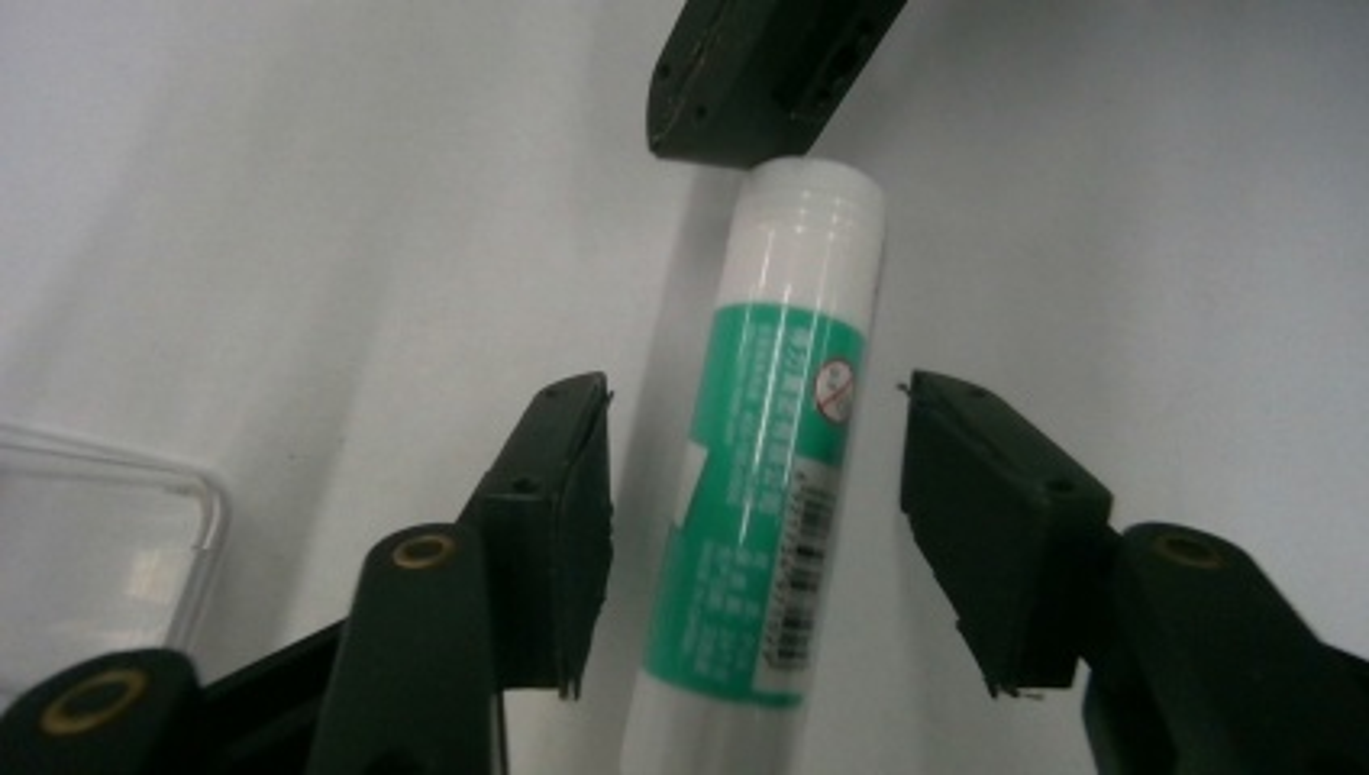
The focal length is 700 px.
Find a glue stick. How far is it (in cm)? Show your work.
Location: (747, 550)
Edges: (686, 459), (838, 491)
Apparent size = sqrt((838 - 686)**2 + (491 - 459)**2) = 155 px
Actual size ~ 2.1 cm
Depth = focal length * actual size / apparent size = 700 * 2.1 / 155 = 9.5 cm
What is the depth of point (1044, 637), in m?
0.07
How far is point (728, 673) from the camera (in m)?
0.09
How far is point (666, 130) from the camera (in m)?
0.11
